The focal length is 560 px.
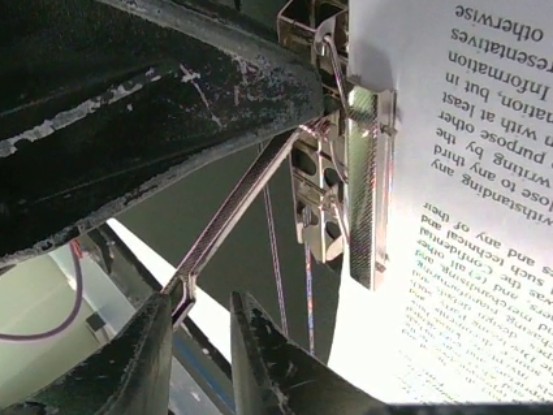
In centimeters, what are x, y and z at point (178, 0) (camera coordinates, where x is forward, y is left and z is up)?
(10.9, 1.9, 4.0)

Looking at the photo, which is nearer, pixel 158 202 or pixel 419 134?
pixel 419 134

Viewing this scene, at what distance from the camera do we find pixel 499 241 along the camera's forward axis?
12.2 centimetres

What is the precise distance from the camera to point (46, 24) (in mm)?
100

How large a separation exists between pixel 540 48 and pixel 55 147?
3.56 inches

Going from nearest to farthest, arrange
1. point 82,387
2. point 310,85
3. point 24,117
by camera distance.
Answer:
1. point 82,387
2. point 24,117
3. point 310,85

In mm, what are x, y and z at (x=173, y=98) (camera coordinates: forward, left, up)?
(116, 22, 23)

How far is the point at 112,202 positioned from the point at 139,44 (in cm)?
3.3

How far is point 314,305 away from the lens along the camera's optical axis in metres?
0.217

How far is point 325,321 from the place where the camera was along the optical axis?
0.716ft

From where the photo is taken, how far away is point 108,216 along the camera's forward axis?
117mm

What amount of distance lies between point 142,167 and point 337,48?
0.161 feet

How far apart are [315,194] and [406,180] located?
0.036 meters

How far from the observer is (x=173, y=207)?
0.275 meters

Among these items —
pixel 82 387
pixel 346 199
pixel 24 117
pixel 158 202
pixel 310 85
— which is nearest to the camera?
pixel 82 387

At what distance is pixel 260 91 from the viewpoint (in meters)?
0.122

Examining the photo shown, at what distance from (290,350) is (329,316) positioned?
0.115 m

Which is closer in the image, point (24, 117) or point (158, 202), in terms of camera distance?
point (24, 117)

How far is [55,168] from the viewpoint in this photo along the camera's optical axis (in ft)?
0.383

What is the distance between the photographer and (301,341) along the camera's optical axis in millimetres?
250

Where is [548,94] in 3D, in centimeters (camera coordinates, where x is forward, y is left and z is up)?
(9.5, -4.2, 1.8)

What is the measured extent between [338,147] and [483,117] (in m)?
0.041

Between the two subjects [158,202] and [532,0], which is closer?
[532,0]
